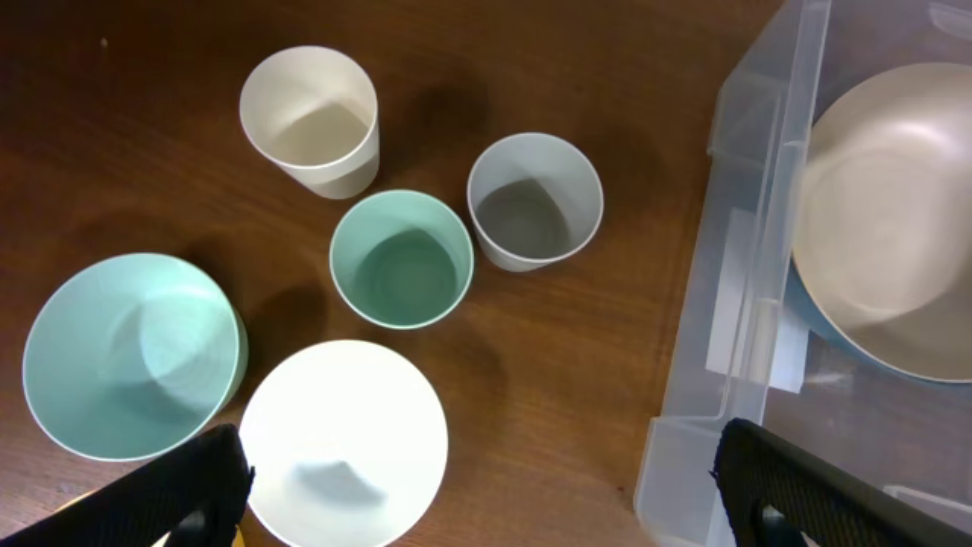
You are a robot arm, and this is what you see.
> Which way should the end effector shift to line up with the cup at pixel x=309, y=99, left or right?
Going by the photo, left.
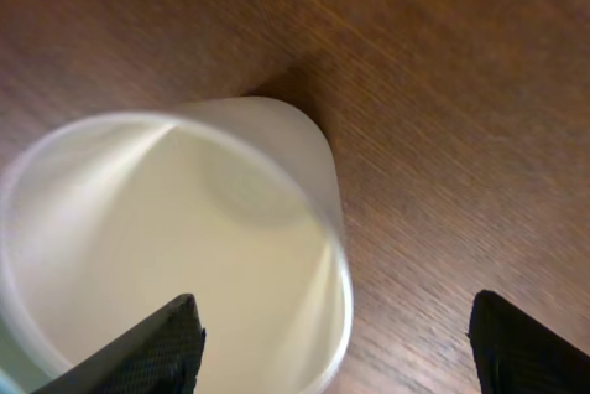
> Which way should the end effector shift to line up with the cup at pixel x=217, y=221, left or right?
Going by the photo, left.
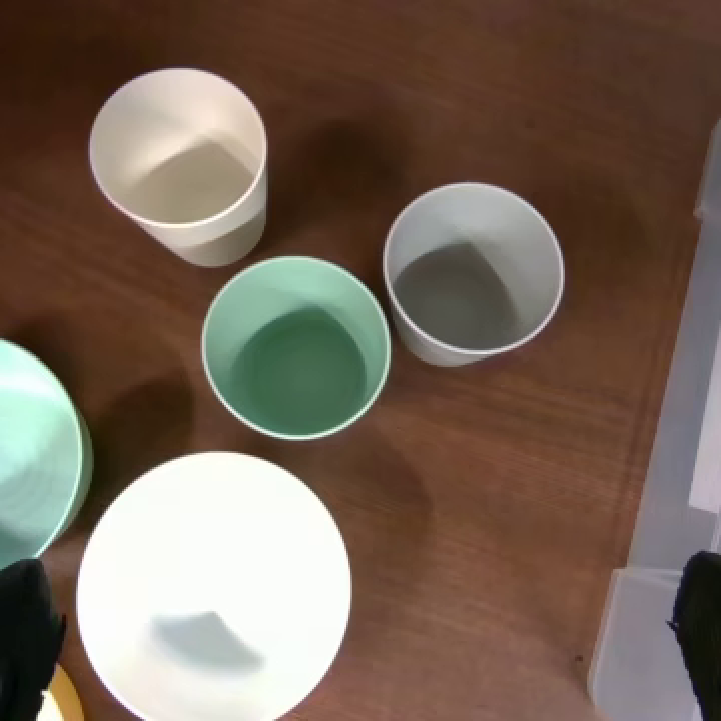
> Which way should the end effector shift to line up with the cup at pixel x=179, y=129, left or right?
Going by the photo, left.
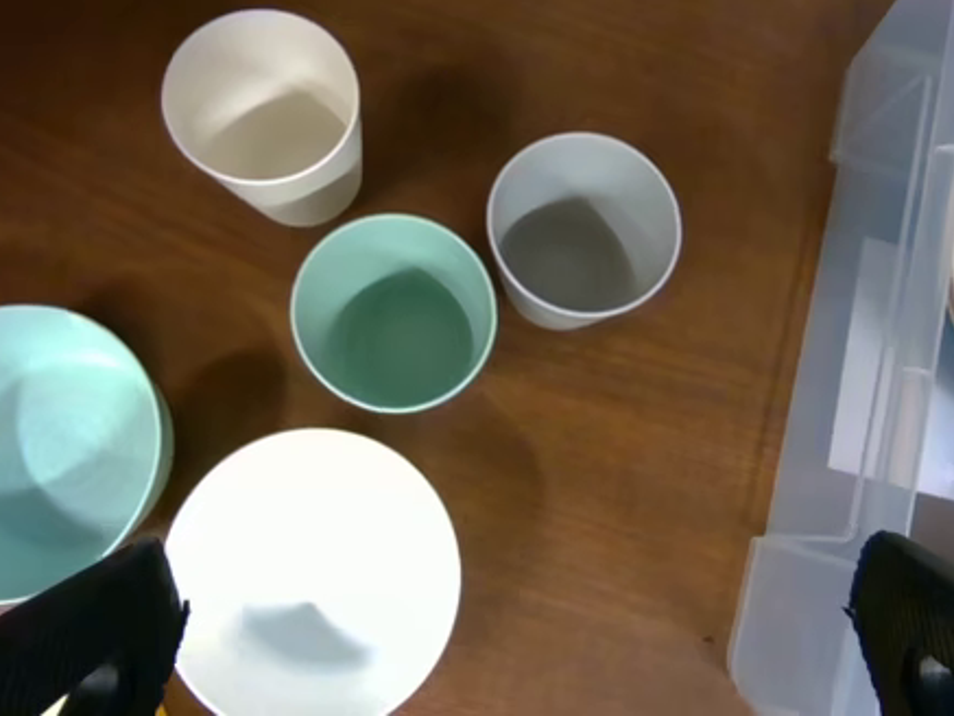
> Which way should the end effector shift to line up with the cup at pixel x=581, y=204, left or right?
Going by the photo, right.
